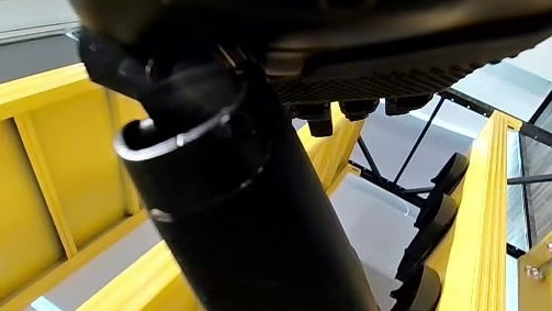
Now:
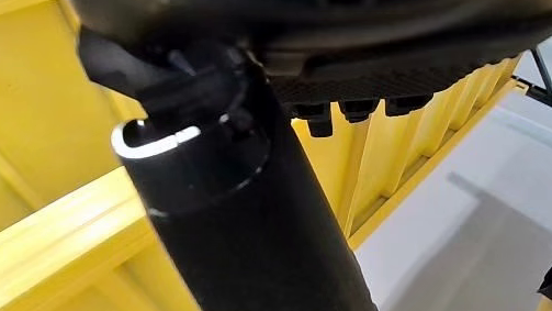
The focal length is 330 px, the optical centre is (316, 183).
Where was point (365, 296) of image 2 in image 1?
on the gripper
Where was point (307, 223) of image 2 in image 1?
on the gripper
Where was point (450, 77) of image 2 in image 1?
on the gripper
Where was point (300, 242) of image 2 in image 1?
on the gripper
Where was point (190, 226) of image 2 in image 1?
on the gripper
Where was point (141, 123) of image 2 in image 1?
on the gripper
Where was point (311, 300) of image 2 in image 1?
on the gripper
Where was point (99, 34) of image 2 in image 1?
on the gripper
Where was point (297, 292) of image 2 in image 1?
on the gripper
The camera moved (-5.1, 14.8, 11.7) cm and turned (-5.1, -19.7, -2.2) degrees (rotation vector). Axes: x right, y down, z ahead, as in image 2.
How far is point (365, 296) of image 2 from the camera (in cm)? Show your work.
Same point in image 1: it moves with the camera, so can't triangulate
Depth ~ 7.5 cm
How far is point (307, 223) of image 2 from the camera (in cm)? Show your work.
Same point in image 1: it moves with the camera, so can't triangulate
Depth ~ 5.9 cm
